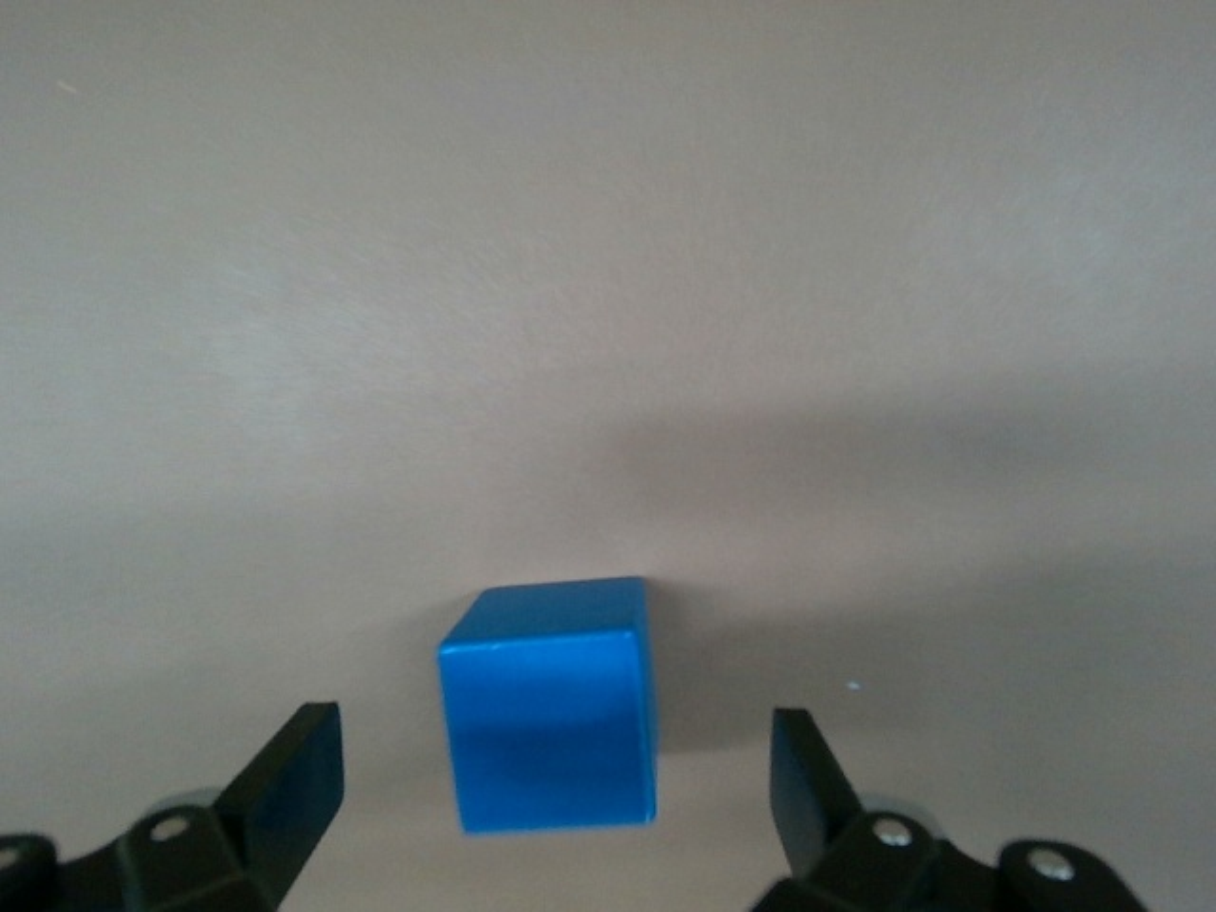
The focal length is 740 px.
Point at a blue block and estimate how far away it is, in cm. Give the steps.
Location: (546, 683)
Endpoints: (539, 586), (557, 827)
Apparent size = sqrt((557 - 539)^2 + (827 - 586)^2) = 242 px
Real size ≈ 6.3 cm
Depth = focal length * real size / apparent size = 740 * 6.3 / 242 = 19.3 cm
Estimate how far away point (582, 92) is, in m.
0.207
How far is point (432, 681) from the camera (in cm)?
22.8
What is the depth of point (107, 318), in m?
0.219
